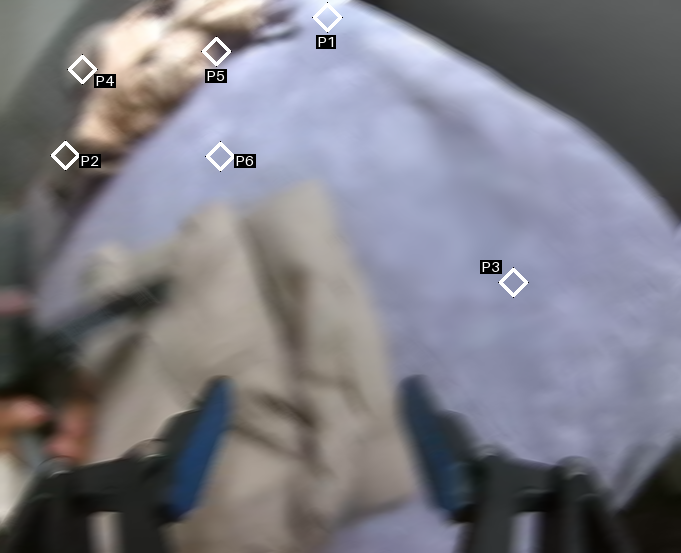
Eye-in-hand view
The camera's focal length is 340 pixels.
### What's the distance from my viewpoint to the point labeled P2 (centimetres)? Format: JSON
{"answer_cm": 53}

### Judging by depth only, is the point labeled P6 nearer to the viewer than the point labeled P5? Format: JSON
{"answer": true}

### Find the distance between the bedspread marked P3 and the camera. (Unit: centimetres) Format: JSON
{"answer_cm": 18}

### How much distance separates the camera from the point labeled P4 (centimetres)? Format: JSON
{"answer_cm": 48}

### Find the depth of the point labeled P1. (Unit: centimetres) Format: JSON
{"answer_cm": 35}

